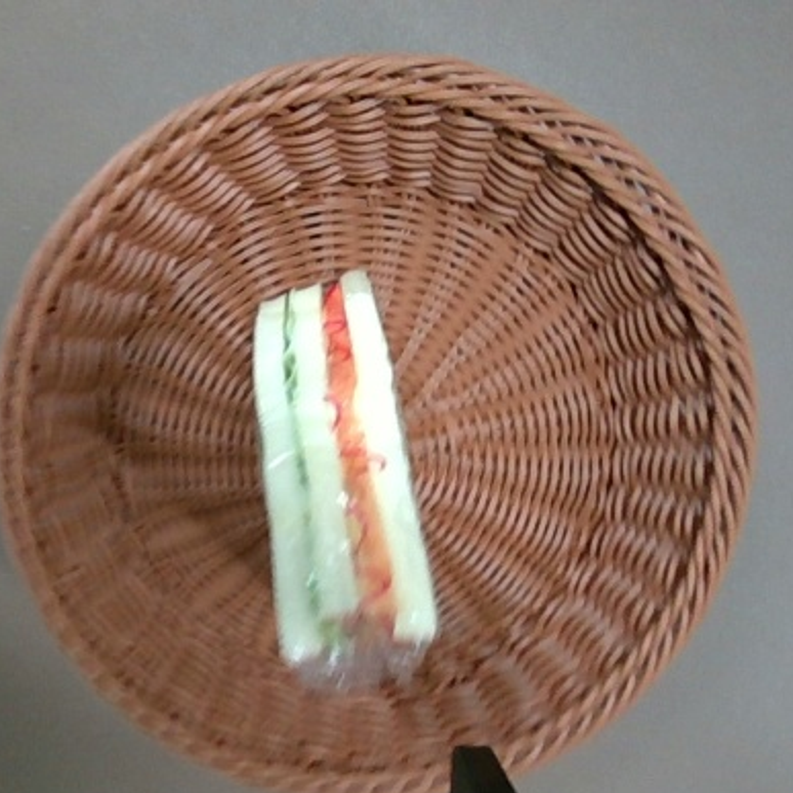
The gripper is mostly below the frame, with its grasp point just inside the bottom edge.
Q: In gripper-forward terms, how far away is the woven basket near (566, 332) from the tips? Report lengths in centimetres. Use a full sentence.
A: The forward offset of the woven basket near (566, 332) from the gripper's fingertips along the gripper's pointing direction is 18.2 centimetres.
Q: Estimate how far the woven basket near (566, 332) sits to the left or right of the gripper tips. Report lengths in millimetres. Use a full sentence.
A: The arm's lateral step to align the jaws with the woven basket near (566, 332) is 131 millimetres to the right.
